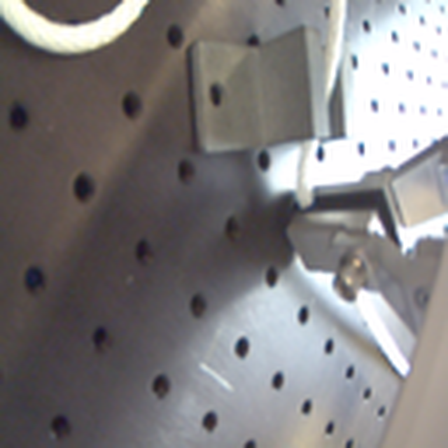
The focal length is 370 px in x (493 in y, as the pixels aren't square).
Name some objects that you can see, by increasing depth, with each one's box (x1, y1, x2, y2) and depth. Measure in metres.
- white ring: [0, 0, 150, 56]; 0.092 m
- gray metal bracket: [192, 28, 346, 154]; 0.132 m

